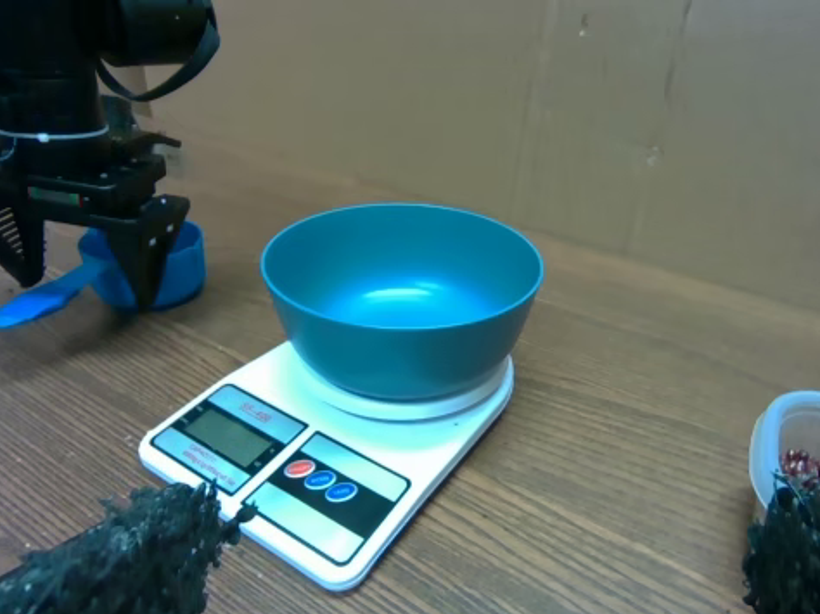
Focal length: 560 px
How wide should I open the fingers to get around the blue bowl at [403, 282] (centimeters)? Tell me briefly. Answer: Close to 13.5 centimeters.
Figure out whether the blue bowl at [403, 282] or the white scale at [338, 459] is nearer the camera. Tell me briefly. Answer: The white scale is closest.
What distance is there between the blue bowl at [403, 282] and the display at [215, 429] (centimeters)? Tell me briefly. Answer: ~16.4 centimeters
